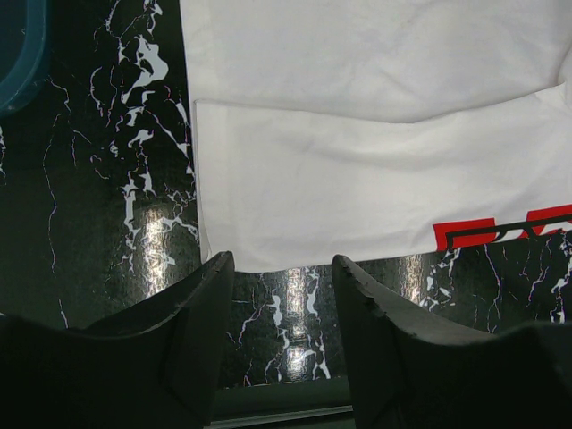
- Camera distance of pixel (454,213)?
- About 34.5 cm
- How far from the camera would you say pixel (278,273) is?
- About 32.1 cm
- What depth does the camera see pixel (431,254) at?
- About 34.9 cm
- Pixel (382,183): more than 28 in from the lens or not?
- Nope
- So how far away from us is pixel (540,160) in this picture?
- About 36.3 cm
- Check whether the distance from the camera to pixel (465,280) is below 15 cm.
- Nope
